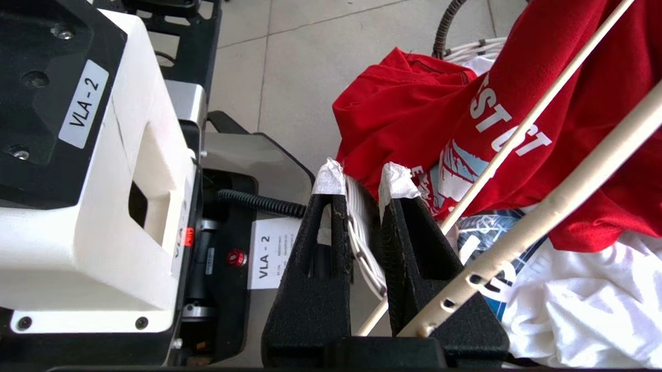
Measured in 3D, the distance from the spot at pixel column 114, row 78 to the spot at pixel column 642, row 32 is 29.3 cm.
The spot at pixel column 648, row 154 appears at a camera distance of 25.3 cm.
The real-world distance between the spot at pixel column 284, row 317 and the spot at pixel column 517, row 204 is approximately 30.6 cm.
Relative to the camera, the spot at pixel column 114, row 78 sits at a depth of 15.8 cm.
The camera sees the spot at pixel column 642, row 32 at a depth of 20.3 cm.
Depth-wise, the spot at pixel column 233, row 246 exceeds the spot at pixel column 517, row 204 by 22.2 cm.
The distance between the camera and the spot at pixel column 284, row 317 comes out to 7.2 cm.
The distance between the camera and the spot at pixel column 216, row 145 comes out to 61.7 cm.
